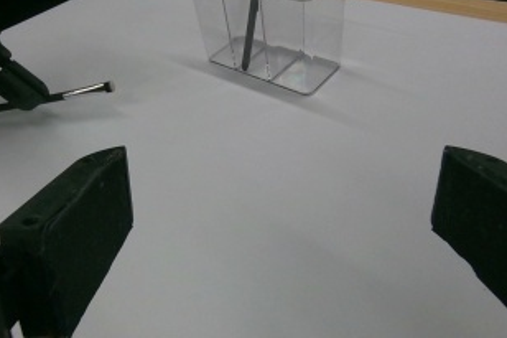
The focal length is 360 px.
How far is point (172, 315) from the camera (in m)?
0.192
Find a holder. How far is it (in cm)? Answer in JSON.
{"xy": [272, 15], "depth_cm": 27.7}
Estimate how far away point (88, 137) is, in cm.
31.0
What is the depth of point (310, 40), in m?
0.274
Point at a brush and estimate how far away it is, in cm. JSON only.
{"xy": [79, 93], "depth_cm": 32.9}
